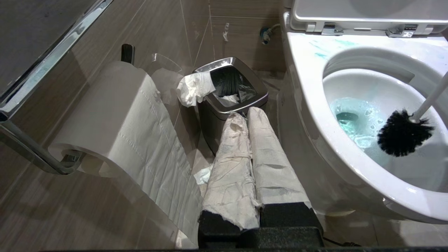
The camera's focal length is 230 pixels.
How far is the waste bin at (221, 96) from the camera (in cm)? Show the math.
True span ≈ 22.4 cm
Edges: (199, 117), (251, 69)
Apparent span = sqrt((251 - 199)^2 + (117 - 69)^2) = 71 px
Distance from the camera = focal length * true span / apparent span = 230 * 22.4 / 71 = 72.6 cm
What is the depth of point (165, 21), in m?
0.51
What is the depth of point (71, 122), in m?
0.20
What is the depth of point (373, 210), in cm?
43.8
